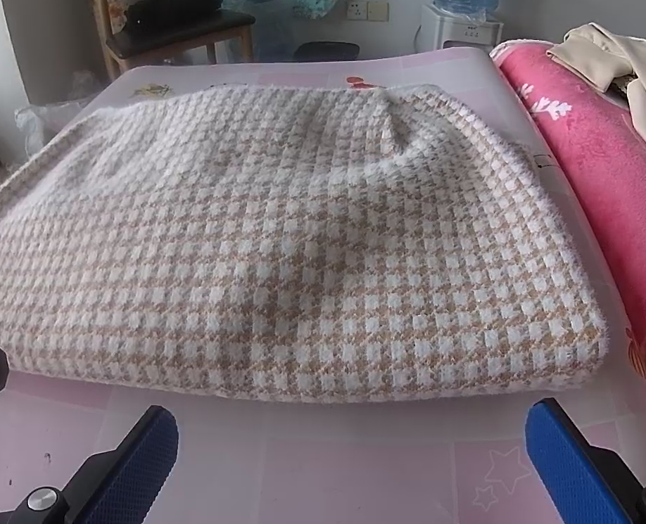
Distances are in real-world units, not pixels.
The vector from pixel 478,519 to pixel 447,193 has a length of 0.192 meters.
The image puts pixel 447,193 at a depth of 0.265 meters.
The camera is separated from pixel 148,287 by 0.218 meters.
Depth-wise, of pixel 635,58 and pixel 33,257, the nearer is pixel 33,257.
Of pixel 478,519 and pixel 502,446, the more distant from the viewpoint is pixel 502,446.
The z-distance from the camera to pixel 81,137 is 0.382 meters.
distance from pixel 502,446 to pixel 148,287 is roughly 0.207 meters
